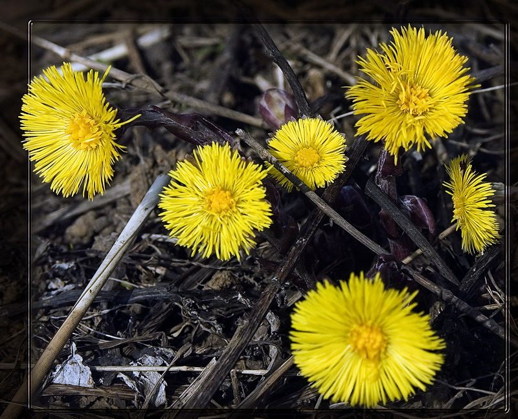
Q1. Estimate depth: the reddish-purple bud at <277, 107>. A rough figure will do.
A1. It's roughly 205 mm from the lens.

Q2. Distance of the bare woody stick at <370, 242> from the lens? A rough figure will do.
A2. It's roughly 177 mm from the lens.

Q3. Estimate the distance between the camera and the yellow flower center at <84, 131>. A rough figure will do.
A3. The depth is 171 mm.

